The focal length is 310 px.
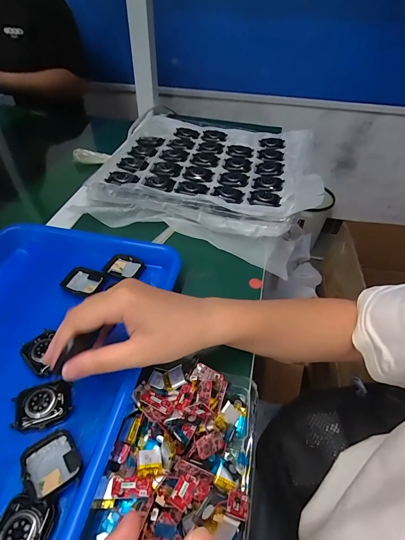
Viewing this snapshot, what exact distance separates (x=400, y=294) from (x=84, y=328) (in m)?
0.29

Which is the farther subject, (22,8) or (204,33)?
(22,8)

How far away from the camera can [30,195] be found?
91.0 centimetres

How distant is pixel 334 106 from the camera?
0.88 m

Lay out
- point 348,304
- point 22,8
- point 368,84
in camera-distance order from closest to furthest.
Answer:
point 348,304
point 368,84
point 22,8

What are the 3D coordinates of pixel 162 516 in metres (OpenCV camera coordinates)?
(-0.028, 0.173, 0.217)

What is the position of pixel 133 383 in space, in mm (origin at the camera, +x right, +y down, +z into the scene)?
(-63, 104, 284)

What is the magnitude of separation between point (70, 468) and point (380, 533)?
225 mm

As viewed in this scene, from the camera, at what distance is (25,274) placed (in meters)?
0.37

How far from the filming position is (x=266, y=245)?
0.43 m

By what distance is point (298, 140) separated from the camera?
53.1 centimetres

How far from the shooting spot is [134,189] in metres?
0.45

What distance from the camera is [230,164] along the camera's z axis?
50.4cm

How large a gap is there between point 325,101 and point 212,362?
34.29 inches

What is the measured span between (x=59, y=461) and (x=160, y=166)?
1.327ft

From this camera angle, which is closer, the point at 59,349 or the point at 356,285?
the point at 59,349

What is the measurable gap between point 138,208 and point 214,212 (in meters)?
0.13

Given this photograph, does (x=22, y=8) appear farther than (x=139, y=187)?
Yes

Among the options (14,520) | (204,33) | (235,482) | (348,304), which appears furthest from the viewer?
(204,33)

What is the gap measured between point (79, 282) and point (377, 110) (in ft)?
2.99

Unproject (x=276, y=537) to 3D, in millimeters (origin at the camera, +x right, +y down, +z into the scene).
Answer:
(90, 325, 376)

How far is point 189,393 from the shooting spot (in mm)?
279

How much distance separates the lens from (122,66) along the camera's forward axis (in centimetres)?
107.5
